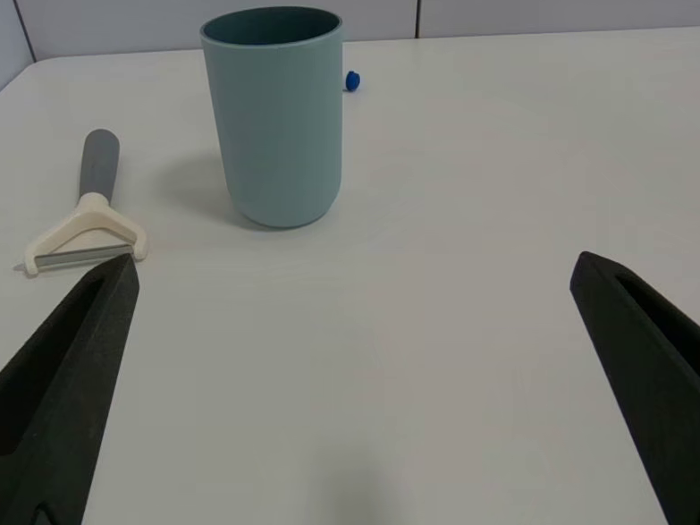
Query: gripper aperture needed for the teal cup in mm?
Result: 65
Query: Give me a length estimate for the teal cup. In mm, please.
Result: 120
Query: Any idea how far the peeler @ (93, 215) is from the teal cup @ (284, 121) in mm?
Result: 133
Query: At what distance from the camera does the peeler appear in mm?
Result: 339
